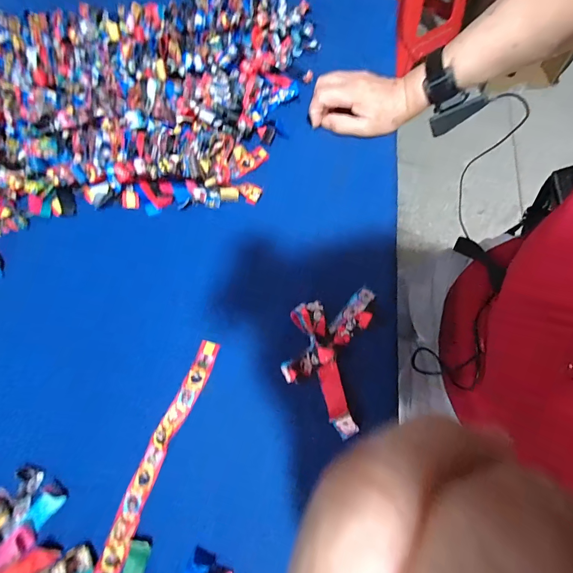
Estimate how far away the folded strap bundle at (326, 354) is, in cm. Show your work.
Opposite edges: (364, 287), (345, 440)
Actual size ≈ 15.9 cm
Apparent size = √((364 - 345)² + (440 - 287)²) = 154 px
Focal length ≈ 330 px
Distance = focal length × actual size / apparent size = 330 × 15.9 / 154 = 34.1 cm
